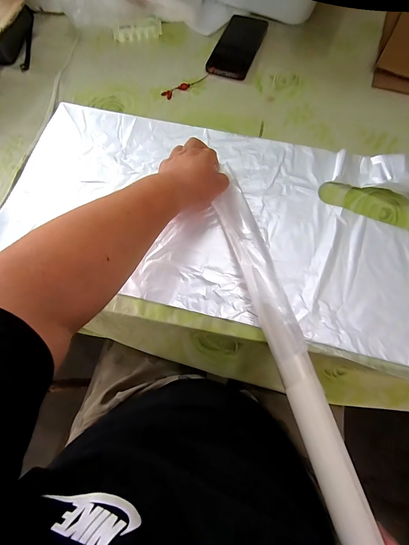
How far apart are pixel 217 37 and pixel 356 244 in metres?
0.48

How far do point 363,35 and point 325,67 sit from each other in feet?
0.37

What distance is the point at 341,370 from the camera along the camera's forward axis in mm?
427

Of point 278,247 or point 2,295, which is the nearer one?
point 2,295

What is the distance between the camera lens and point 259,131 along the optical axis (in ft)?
1.56

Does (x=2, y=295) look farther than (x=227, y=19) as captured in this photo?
No

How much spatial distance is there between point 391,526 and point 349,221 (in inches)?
39.57

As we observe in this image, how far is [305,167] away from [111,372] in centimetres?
44.4

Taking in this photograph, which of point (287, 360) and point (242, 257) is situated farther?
point (242, 257)

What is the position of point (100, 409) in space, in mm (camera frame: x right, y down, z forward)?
(-147, 195, 399)

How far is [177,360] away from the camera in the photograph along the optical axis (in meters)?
0.45

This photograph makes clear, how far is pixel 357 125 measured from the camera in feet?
1.52

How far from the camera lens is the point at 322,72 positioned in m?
0.52

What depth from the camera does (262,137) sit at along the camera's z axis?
0.47 metres

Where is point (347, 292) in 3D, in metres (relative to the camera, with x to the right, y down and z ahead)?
(0.191, 0.026, 0.376)

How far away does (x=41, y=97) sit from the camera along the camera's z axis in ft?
1.66

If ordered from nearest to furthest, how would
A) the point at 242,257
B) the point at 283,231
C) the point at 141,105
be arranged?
1. the point at 242,257
2. the point at 283,231
3. the point at 141,105

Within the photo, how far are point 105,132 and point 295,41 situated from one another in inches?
16.18

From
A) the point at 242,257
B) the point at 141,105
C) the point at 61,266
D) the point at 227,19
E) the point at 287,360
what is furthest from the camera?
the point at 227,19

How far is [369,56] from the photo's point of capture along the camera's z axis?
1.687 feet

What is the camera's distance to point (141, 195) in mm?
297

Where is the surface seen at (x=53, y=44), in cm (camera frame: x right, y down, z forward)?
(-29.6, -44.6, 55.1)

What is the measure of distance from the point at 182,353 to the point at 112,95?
47.5 cm
